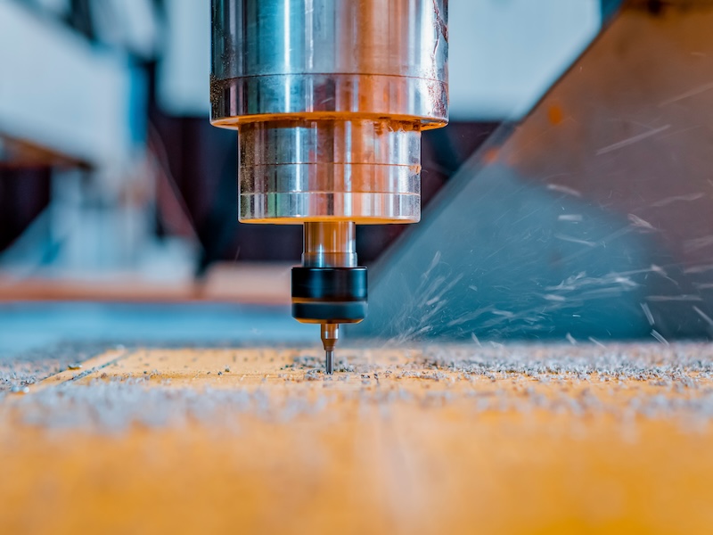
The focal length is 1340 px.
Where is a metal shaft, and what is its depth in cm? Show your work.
Position in the image: (329, 255)
Edges: (329, 223), (329, 373)
Size in pixels = 373 - 223 = 150 px
Actual size ≈ 6.5 cm
Distance = focal length × actual size / size in pixels = 1340 × 6.5 / 150 = 58.1 cm
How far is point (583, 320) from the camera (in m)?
0.701
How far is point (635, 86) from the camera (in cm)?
72.8
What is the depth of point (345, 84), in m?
0.558
